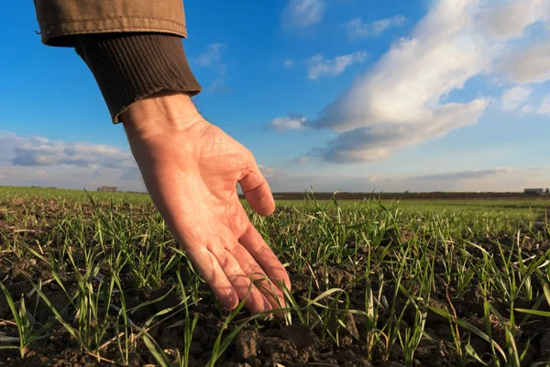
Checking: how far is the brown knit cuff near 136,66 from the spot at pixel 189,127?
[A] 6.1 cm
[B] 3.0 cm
A

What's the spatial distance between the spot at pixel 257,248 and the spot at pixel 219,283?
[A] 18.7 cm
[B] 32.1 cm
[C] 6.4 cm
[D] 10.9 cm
C

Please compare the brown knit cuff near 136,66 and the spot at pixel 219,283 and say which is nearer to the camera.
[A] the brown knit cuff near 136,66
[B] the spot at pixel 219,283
B

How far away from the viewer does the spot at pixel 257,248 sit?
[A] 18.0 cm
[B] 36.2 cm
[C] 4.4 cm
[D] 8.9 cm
B

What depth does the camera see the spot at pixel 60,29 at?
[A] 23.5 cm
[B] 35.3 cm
B

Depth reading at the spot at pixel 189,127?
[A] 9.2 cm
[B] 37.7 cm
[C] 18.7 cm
B

